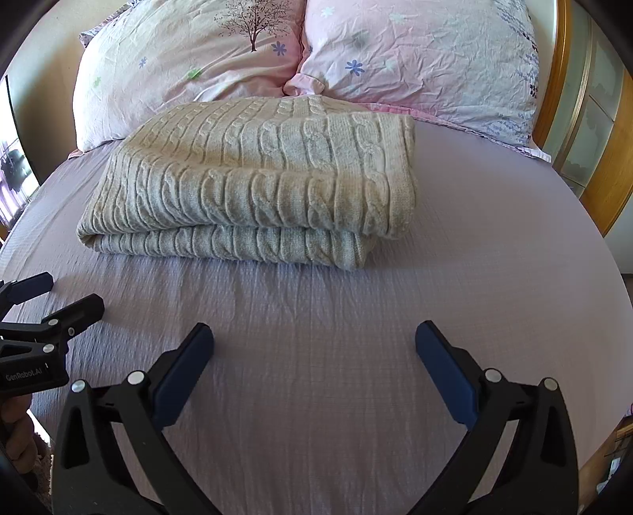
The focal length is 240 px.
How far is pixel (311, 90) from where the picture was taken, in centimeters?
27.6 cm

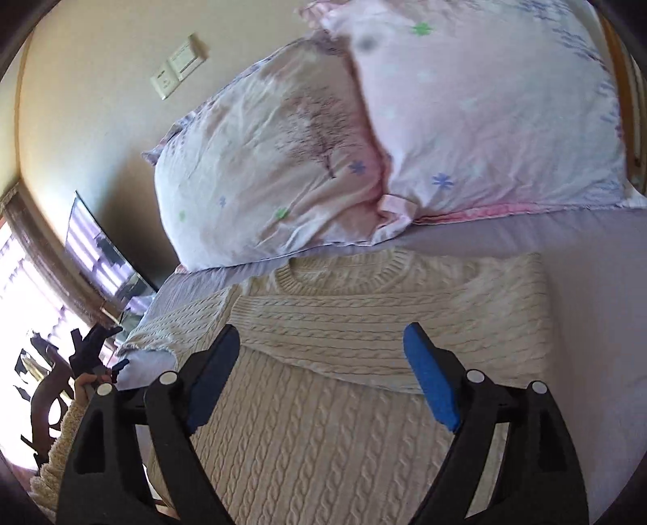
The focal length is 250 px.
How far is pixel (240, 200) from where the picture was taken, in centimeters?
38.2 cm

